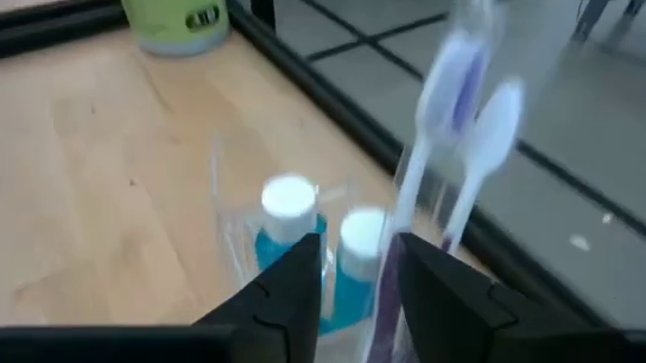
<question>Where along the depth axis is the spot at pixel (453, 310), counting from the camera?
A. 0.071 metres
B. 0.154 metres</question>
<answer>A</answer>
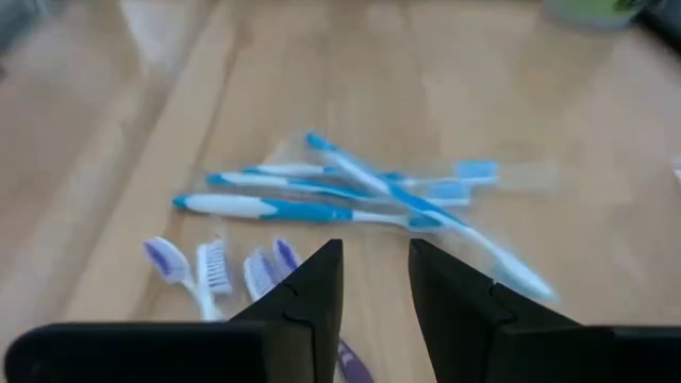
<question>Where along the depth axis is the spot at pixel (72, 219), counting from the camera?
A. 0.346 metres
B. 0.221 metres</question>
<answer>B</answer>
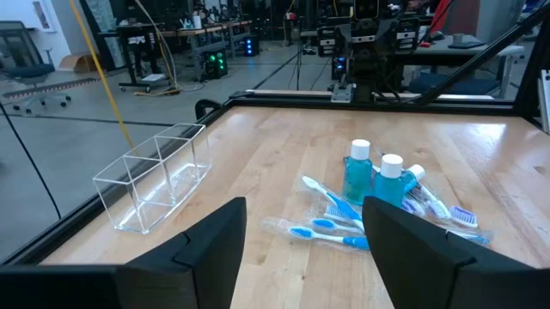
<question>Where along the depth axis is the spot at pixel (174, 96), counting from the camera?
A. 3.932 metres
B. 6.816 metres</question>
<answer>A</answer>
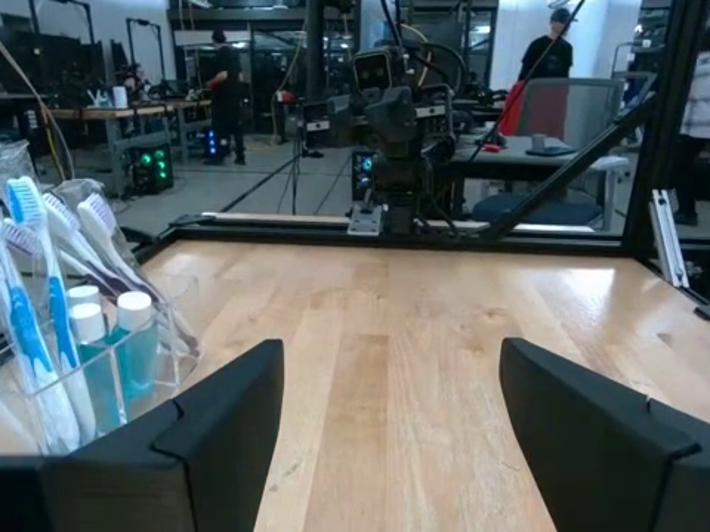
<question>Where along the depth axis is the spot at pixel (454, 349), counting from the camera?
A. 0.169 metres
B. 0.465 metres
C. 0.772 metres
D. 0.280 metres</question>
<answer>B</answer>
